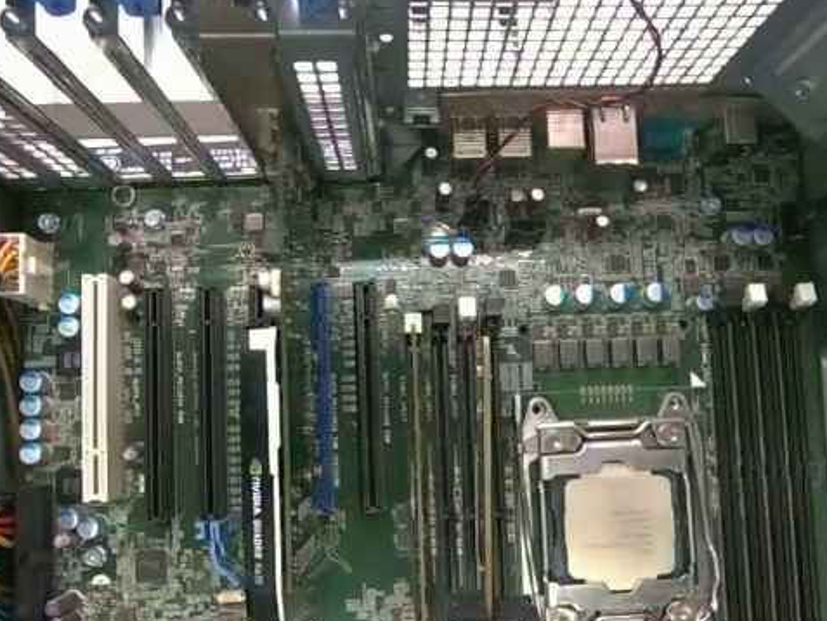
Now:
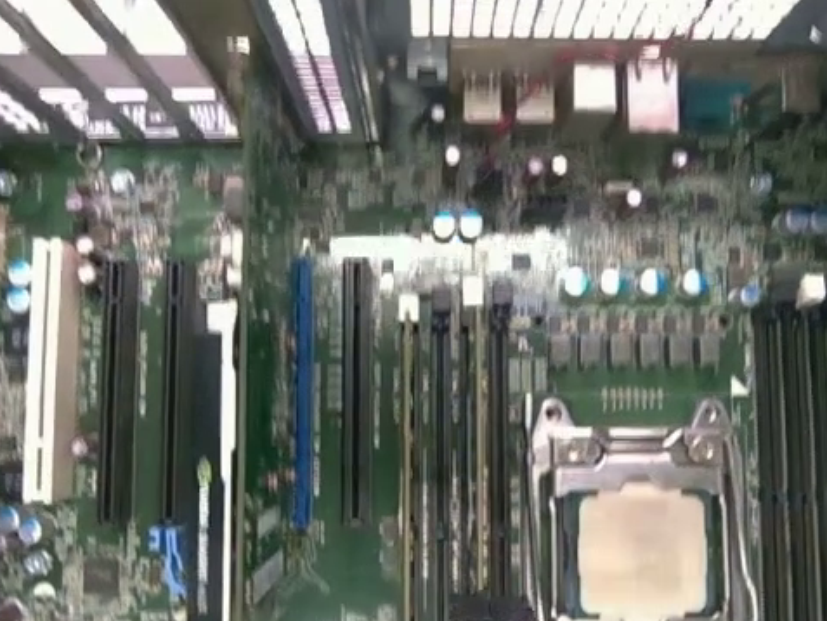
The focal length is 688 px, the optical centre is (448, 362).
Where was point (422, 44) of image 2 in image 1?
[417, 94]
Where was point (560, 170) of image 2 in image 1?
[539, 198]
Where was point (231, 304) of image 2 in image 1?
[271, 329]
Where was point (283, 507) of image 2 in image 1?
[313, 497]
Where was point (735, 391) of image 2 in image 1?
[694, 383]
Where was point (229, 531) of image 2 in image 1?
[279, 515]
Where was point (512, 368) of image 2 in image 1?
[502, 371]
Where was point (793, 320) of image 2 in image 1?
[741, 321]
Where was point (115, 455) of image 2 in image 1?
[161, 459]
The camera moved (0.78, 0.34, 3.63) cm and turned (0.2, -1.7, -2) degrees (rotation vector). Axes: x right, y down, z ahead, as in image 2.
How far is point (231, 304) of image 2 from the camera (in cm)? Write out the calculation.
Match in image 1: (271, 329)
Lens distortion: small
Corrected for the turn = (271, 329) rotated by (-0.2, 1.7, 2) degrees = (294, 326)
Shift in x = 294 - 231 = 63 px
Pixels from centre = 294 - 448 = -154 px
Depth = (focal length * move right - pixels from centre * move ahead) / shift = (688 * 0.78 - (-154) * 3.63) / 63 = (536.64 - (-559.02)) / 63 = 1095.66 / 63 = 17.4 cm
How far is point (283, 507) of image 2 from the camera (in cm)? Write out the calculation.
Match in image 1: (313, 497)
Lens distortion: small
Corrected for the turn = (313, 497) rotated by (-0.2, 1.7, 2) degrees = (329, 494)
Shift in x = 329 - 283 = 46 px
Pixels from centre = 329 - 448 = -119 px
Depth = (focal length * move right - pixels from centre * move ahead) / shift = (688 * 0.78 - (-119) * 3.63) / 46 = (536.64 - (-431.97)) / 46 = 968.61 / 46 = 21.1 cm
